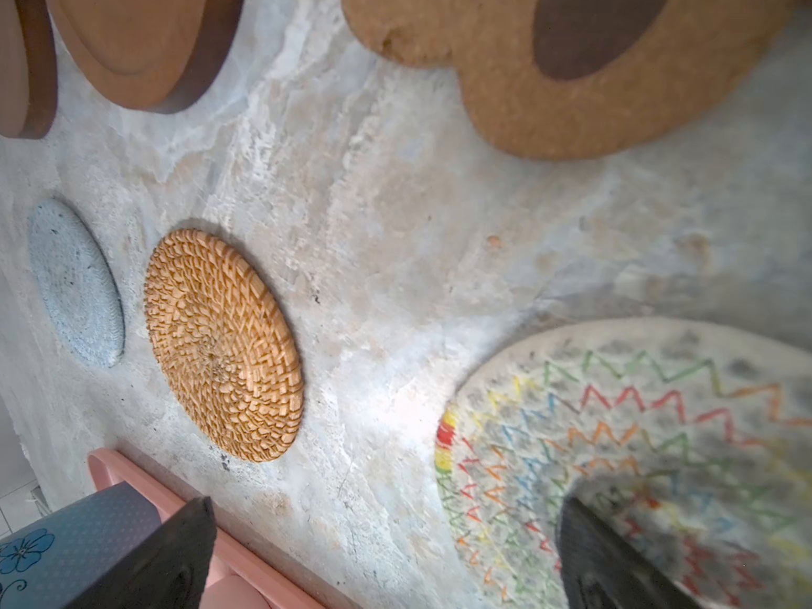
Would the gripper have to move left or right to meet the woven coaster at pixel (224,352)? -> left
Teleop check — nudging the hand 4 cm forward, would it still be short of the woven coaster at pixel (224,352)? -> yes
